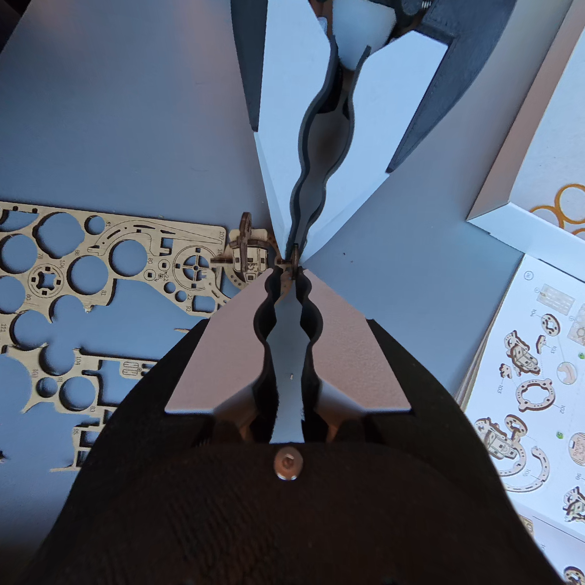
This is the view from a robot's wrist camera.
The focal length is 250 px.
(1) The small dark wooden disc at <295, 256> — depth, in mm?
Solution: 140 millimeters or so.
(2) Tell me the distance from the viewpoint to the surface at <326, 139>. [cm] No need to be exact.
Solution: I'd say 17 centimeters.
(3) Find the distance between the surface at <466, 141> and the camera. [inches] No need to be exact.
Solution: Estimated at 7 inches.
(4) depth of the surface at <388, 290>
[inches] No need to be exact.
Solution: Somewhere near 7 inches.
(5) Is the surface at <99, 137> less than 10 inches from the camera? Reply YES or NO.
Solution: YES.
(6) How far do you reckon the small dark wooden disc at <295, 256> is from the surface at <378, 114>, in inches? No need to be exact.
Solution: It comes to 3 inches.
